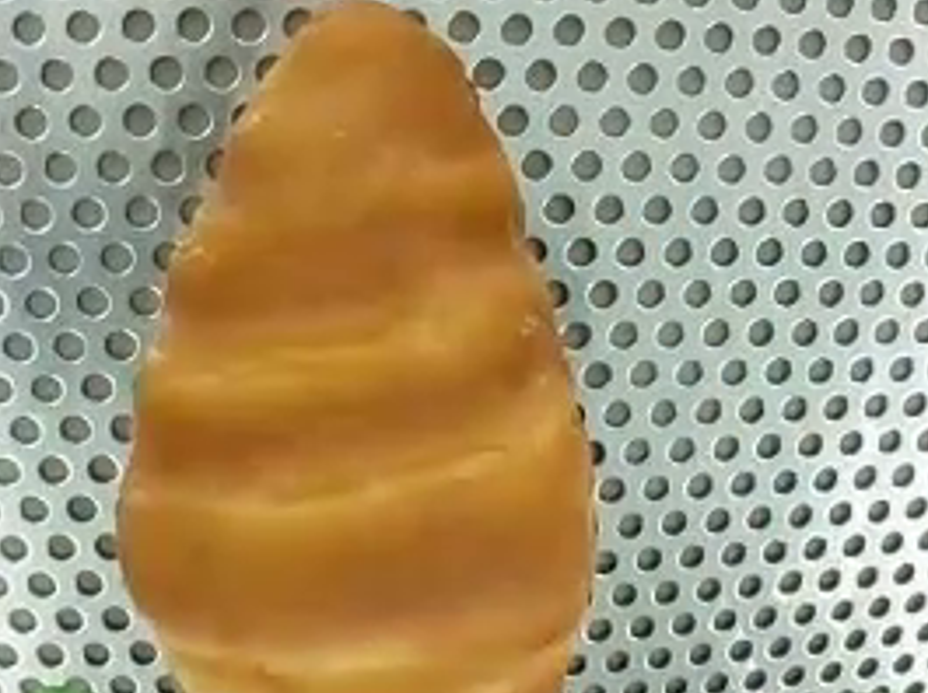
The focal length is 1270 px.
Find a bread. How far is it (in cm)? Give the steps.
Position in the image: (355, 505)
Edge pixels: (137, 414), (591, 480)
Apparent size = sqrt((591 - 137)^2 + (480 - 414)^2) = 459 px
Actual size: about 6.3 cm
Distance = focal length * actual size / apparent size = 1270 * 6.3 / 459 = 17.4 cm
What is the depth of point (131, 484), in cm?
17.1
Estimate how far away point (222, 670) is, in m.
0.169
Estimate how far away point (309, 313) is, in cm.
16.0
